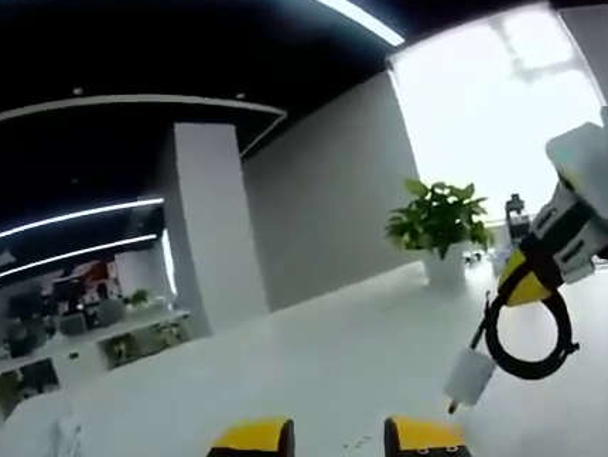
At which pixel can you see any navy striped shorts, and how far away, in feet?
not in view
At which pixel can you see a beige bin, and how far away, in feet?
not in this picture
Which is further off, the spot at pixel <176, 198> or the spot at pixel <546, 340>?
the spot at pixel <176, 198>
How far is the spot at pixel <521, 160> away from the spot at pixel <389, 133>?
3.8 feet
